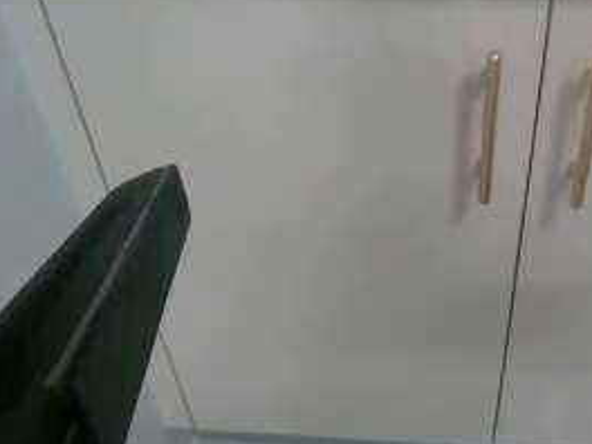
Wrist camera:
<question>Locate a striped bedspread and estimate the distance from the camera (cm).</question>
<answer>Not in frame.</answer>
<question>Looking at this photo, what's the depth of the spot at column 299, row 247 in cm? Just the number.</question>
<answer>70.8</answer>
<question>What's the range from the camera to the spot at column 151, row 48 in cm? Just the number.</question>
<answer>58.6</answer>
